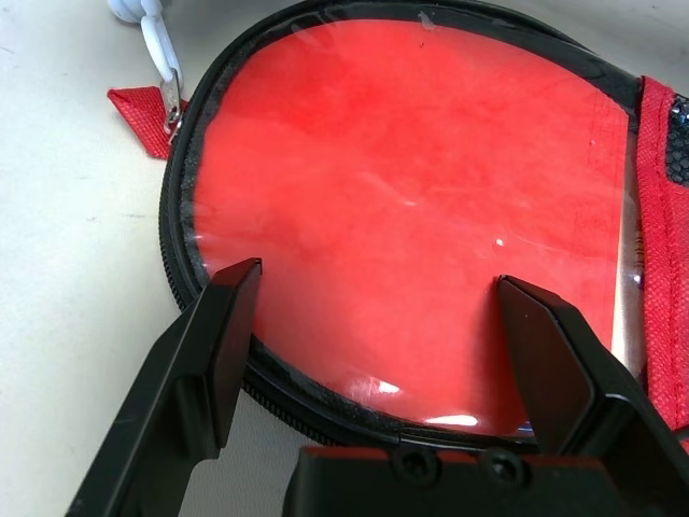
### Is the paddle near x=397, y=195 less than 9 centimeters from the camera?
No.

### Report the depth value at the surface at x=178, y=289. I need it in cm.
12.8 centimeters.

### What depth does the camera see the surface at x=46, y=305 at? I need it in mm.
139 millimeters.

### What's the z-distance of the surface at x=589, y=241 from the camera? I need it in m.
0.148 meters.

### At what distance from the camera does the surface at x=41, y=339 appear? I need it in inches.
5.3 inches.

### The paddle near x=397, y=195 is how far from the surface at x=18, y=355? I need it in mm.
130 millimeters.

